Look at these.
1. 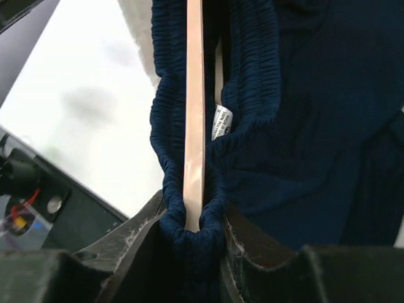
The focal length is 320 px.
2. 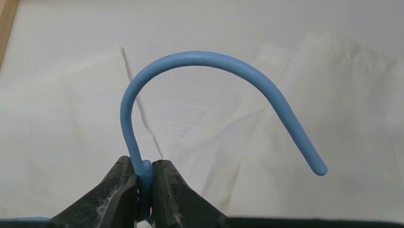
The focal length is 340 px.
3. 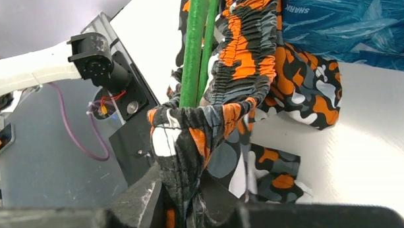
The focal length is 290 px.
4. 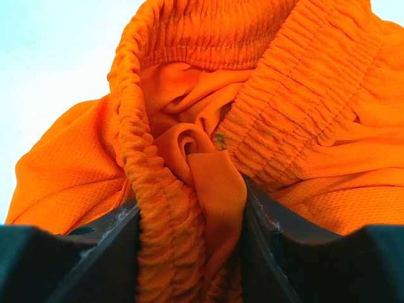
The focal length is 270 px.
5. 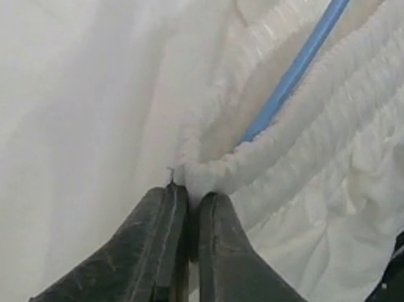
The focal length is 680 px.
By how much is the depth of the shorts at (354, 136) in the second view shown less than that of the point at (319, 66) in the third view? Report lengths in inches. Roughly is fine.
4 inches
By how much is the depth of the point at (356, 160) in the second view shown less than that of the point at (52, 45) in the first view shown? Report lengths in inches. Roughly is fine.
15 inches
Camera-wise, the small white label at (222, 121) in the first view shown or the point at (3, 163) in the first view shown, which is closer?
the small white label at (222, 121) in the first view shown
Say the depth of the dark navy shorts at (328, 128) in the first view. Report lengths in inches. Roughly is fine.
about 14 inches
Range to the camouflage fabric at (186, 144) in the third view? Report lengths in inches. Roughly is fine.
about 3 inches
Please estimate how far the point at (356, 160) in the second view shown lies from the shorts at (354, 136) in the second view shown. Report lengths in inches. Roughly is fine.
about 1 inch
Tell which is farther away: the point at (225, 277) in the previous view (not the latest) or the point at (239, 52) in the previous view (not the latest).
the point at (239, 52) in the previous view (not the latest)
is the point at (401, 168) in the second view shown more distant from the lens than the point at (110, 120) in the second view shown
no
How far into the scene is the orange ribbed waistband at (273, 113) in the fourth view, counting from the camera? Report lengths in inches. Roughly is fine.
about 5 inches
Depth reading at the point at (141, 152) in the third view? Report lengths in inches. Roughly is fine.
about 22 inches
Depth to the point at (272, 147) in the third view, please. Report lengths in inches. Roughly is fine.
about 18 inches
